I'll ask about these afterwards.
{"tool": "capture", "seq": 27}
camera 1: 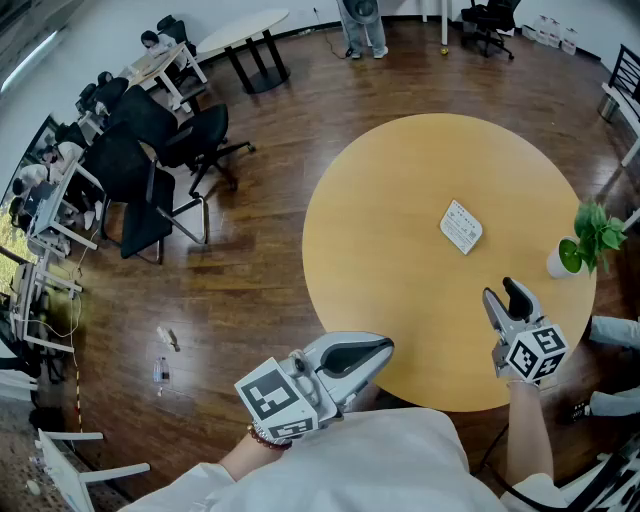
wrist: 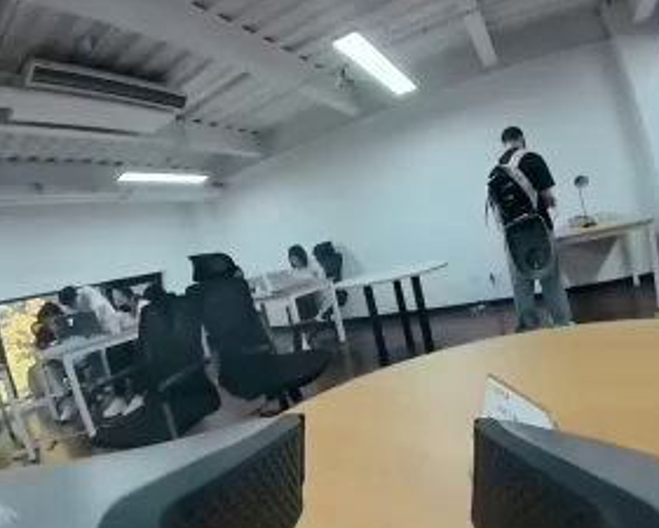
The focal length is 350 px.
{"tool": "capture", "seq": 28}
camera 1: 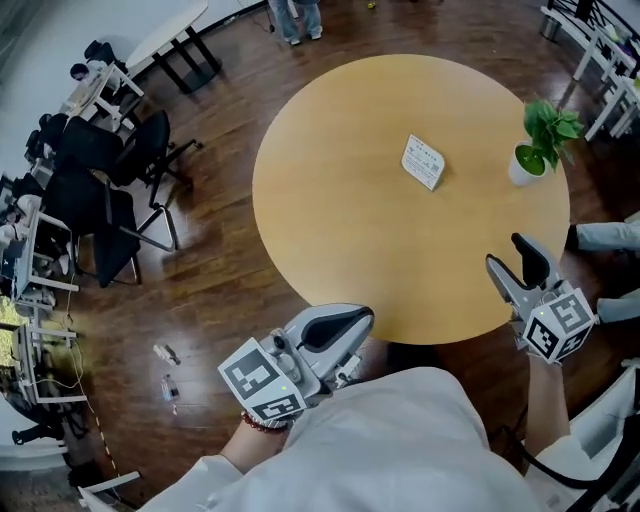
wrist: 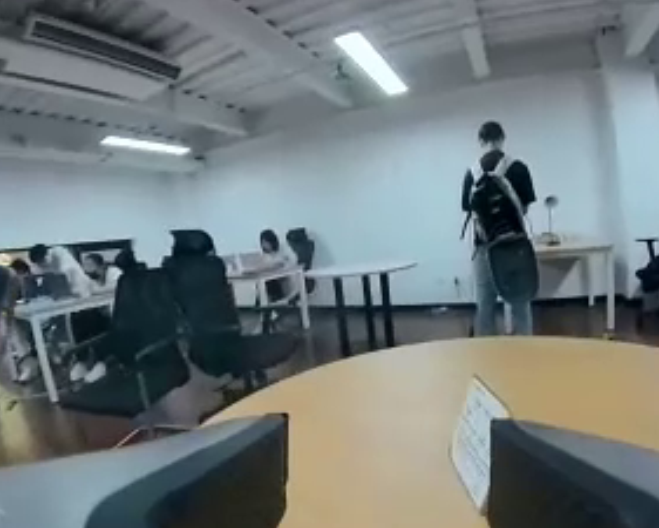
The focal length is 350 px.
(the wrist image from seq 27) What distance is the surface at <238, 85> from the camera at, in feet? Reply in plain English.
12 feet.
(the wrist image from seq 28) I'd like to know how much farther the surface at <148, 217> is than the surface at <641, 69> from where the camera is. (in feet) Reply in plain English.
by 12 feet
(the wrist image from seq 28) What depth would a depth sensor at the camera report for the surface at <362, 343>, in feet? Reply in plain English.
The surface at <362, 343> sits about 11 feet away.
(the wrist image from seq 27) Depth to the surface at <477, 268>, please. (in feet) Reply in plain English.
I'd say 13 feet.
